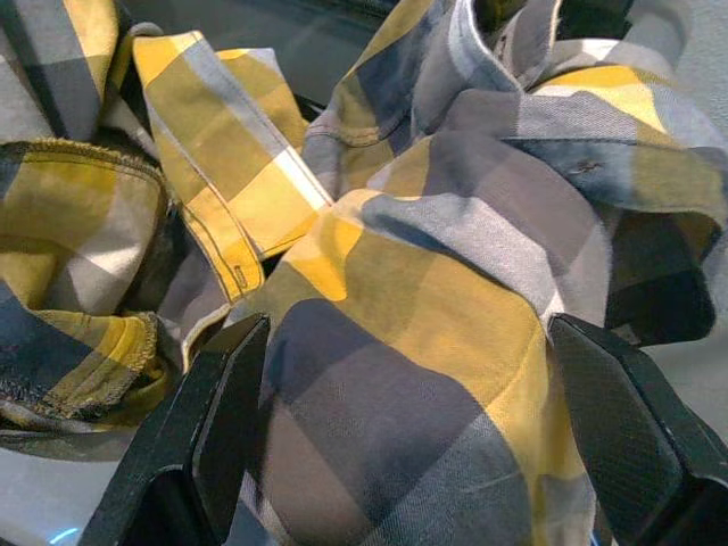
The distance from the surface at 681,527 to the surface at 679,493 is 6 millimeters.
The distance of the surface at 248,291 from the surface at 485,104 is about 107 millimeters.
The estimated depth of the surface at 485,104 from the camera is 137 millimeters.
Depth comparison of the surface at 612,338 and the surface at 162,223: the farther is the surface at 162,223.
The surface at 679,493 appears at a camera distance of 65 millimeters.
Between the surface at 681,527 and the surface at 79,22, the more distant from the lens is the surface at 79,22.
